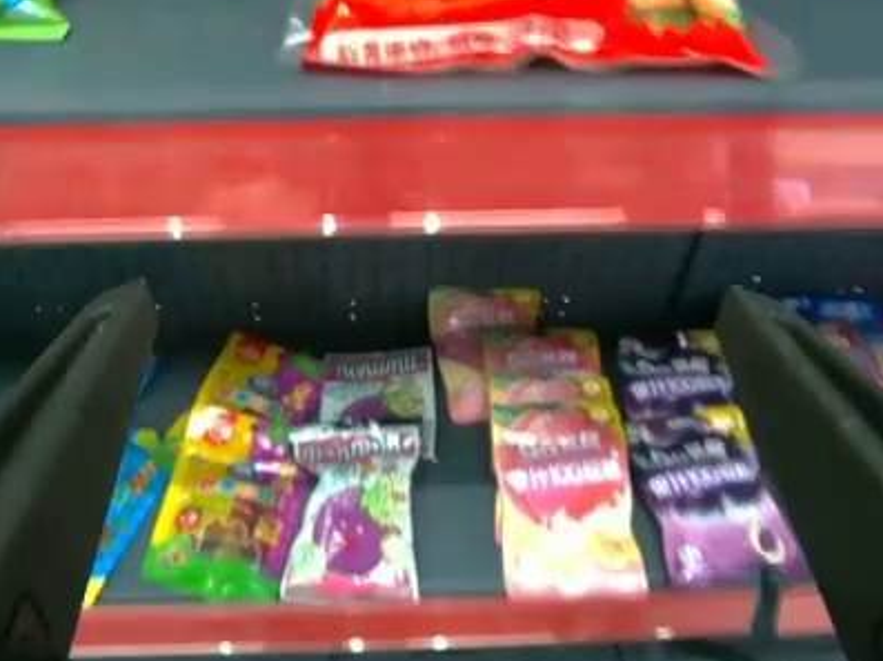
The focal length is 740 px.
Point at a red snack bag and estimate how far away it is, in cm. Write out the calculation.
Position in the image: (434, 3)
Endpoints: (310, 1), (735, 1)
Span in pixels = 735 − 310 = 425 px
Actual span ≈ 16.2 cm
Distance from the camera = focal length × actual span ÷ span in pixels = 740 × 16.2 ÷ 425 = 28.2 cm
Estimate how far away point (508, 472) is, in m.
0.610
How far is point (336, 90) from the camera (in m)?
0.271
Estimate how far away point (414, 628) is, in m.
0.576
